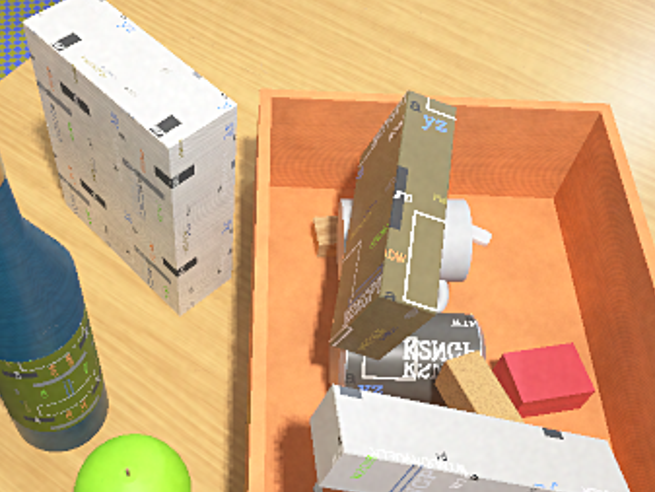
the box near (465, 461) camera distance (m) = 0.49
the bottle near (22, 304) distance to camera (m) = 0.45
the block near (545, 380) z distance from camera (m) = 0.66
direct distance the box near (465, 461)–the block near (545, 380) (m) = 0.19
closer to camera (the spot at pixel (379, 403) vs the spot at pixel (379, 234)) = spot at pixel (379, 403)
